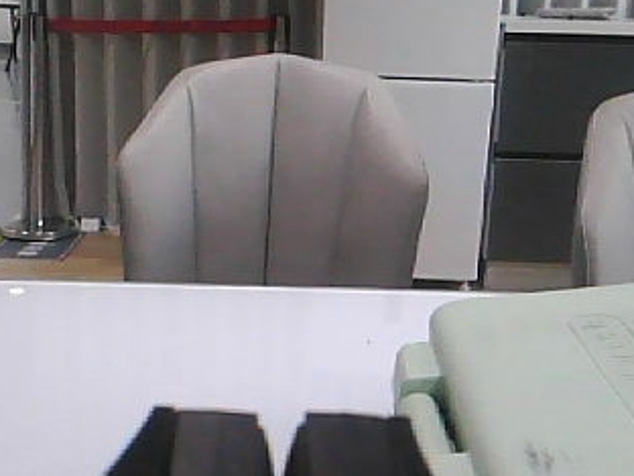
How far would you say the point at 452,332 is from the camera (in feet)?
1.77

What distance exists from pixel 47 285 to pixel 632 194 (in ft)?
2.74

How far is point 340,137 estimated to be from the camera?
5.341 feet

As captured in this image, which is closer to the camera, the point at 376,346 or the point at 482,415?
the point at 482,415

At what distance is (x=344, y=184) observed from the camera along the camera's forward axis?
1635 mm

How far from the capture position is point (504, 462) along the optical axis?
0.40m

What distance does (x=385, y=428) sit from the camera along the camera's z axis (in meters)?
0.11

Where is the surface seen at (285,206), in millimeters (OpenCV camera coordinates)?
(-53, -53, 1662)

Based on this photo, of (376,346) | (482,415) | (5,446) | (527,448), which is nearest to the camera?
(527,448)

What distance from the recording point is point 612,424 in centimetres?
42.3

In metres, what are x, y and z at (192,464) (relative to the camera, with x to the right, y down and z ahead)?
(-0.013, 0.023, 0.101)

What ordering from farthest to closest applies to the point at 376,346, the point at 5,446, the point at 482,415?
the point at 376,346
the point at 5,446
the point at 482,415

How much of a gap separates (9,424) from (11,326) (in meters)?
0.19

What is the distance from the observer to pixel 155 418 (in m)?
0.11

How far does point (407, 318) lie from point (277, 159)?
817 millimetres

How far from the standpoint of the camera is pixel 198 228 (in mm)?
1648

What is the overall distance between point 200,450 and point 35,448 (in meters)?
0.54

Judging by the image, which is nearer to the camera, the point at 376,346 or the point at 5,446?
the point at 5,446

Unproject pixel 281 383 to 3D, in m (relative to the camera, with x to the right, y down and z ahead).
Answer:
(-0.026, 0.106, 0.726)

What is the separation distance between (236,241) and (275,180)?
0.398ft

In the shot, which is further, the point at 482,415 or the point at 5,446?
the point at 5,446

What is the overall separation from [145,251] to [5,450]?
0.98 m

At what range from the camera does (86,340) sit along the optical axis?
0.79 meters
